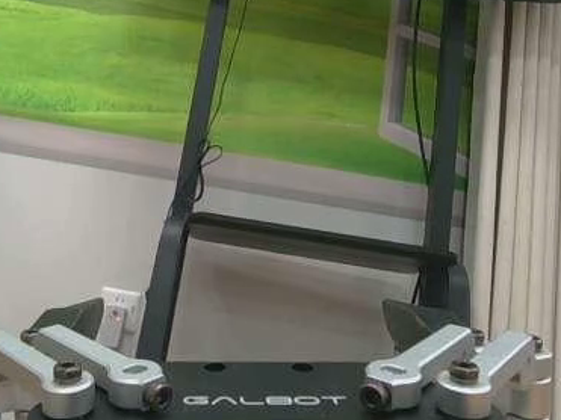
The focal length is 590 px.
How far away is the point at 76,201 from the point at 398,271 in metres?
0.692

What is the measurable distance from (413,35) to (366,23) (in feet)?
0.373

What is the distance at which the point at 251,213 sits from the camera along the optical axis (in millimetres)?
1288

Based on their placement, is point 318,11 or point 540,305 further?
point 318,11

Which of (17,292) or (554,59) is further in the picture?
(554,59)

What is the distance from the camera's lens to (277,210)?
1.299m

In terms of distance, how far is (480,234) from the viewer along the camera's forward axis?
4.007 feet

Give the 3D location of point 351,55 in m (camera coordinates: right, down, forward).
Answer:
(0.162, -0.360, 1.374)

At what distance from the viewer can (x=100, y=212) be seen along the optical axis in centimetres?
124.4

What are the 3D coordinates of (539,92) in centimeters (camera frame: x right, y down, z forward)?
(53.3, -24.5, 127.0)

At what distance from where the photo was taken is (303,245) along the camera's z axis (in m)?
1.066

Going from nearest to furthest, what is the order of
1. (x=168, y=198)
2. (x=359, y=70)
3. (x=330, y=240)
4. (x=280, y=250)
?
(x=330, y=240), (x=280, y=250), (x=168, y=198), (x=359, y=70)

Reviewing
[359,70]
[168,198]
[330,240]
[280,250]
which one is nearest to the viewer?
[330,240]

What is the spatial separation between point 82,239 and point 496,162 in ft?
2.878

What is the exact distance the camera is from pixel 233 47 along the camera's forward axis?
4.378 ft

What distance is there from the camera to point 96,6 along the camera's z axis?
4.282 ft

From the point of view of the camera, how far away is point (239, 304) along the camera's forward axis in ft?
4.137

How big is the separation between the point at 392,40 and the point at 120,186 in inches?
28.14

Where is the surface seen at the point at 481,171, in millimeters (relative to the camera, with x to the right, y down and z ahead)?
(408, -81, 1255)

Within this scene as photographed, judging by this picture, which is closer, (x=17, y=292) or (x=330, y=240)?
(x=330, y=240)

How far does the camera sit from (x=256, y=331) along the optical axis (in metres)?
1.258

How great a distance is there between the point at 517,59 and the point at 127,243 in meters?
0.914

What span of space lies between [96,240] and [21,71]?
0.423 m
